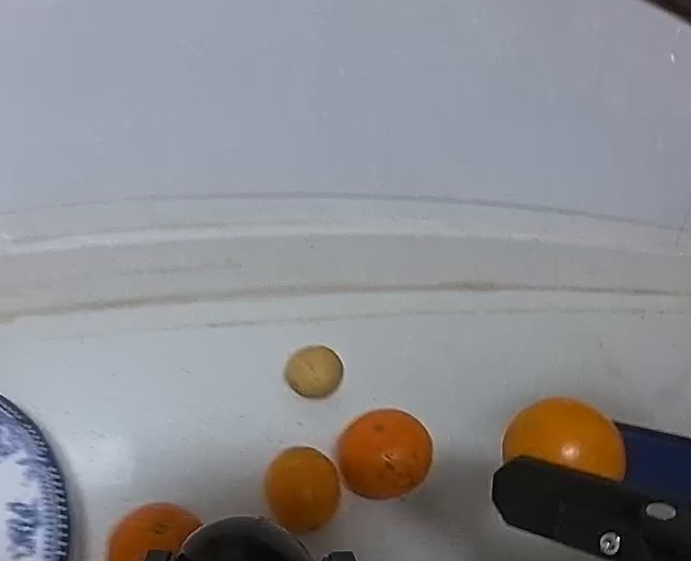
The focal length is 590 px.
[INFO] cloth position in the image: Not in the image
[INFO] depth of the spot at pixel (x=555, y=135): 40.4cm
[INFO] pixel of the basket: Can't see any basket
